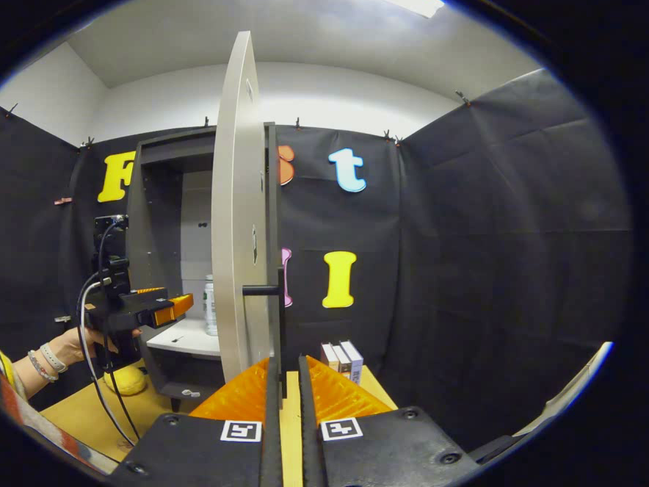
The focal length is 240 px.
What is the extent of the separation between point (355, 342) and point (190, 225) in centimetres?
98.8

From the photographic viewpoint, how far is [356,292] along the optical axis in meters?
1.12

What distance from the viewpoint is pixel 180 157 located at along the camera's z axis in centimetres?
50.8

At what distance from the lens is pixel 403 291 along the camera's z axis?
116.5 cm

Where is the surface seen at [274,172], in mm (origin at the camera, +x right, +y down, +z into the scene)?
(-106, -182, 496)

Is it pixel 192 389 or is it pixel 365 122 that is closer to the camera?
pixel 192 389

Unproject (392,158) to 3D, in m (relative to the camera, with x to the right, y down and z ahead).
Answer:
(0.405, -0.547, 1.237)

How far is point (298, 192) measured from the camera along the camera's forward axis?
3.534 feet

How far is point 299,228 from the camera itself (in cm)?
106.7

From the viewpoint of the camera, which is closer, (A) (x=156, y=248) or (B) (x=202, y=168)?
(A) (x=156, y=248)

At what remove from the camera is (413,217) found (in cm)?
116.6

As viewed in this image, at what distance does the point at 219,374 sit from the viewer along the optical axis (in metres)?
0.62

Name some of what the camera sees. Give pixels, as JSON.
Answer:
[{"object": "wooden table", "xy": [86, 408]}, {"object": "bottle", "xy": [209, 305]}, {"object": "dark door handle", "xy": [280, 294]}]

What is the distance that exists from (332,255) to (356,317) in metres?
0.37

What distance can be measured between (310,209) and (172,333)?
81.9 centimetres

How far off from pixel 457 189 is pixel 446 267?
0.39m

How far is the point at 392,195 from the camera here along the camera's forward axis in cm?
120.8

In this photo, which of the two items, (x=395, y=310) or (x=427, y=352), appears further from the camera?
(x=395, y=310)
